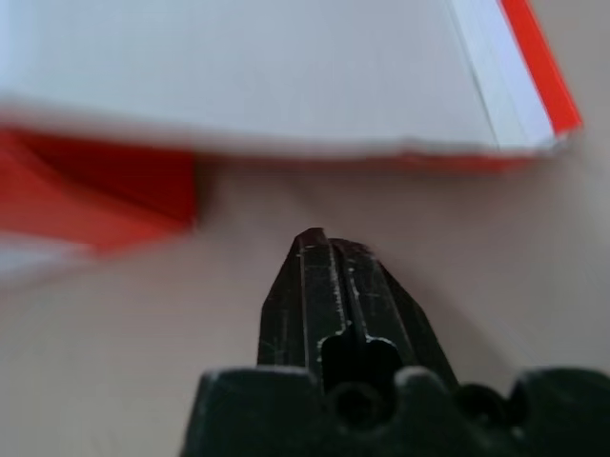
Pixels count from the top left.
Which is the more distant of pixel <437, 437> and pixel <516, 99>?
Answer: pixel <516, 99>
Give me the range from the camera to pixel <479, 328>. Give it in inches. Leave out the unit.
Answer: 3.9
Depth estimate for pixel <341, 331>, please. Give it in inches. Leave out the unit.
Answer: 2.4
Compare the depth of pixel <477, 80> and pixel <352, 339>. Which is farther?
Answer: pixel <477, 80>
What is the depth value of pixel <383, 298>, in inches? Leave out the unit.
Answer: 2.6
